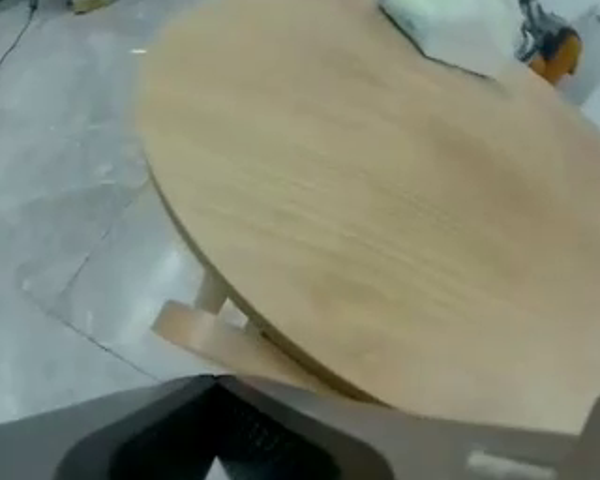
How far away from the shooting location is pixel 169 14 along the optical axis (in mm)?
1041

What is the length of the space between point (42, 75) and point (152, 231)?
875 millimetres

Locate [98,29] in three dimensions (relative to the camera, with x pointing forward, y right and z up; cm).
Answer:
(88.2, -84.4, 99.7)

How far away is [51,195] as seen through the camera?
19.35 inches

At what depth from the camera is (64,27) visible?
84.6 cm

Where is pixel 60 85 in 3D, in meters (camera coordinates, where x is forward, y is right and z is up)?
(0.666, -0.786, 0.558)

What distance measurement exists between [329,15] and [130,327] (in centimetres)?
54.4

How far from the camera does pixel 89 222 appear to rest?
0.497 metres

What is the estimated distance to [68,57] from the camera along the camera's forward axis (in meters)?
0.746

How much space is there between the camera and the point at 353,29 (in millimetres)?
230

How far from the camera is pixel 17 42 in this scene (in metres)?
0.727

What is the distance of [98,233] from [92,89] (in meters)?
0.588

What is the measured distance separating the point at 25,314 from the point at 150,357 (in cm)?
27.3

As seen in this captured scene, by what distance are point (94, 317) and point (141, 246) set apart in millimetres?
173

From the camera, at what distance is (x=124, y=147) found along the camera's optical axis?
618 mm

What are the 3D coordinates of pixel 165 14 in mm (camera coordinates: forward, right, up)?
(1038, -568, 1114)

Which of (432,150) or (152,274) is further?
(152,274)

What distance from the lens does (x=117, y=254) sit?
0.489 m

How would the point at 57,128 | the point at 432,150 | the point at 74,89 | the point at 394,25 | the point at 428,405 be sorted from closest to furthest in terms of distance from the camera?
1. the point at 428,405
2. the point at 432,150
3. the point at 394,25
4. the point at 57,128
5. the point at 74,89

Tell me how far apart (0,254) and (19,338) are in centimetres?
21.1

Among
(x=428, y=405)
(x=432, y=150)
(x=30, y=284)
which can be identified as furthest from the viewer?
(x=30, y=284)

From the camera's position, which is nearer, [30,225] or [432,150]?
[432,150]

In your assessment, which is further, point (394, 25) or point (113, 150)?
point (113, 150)
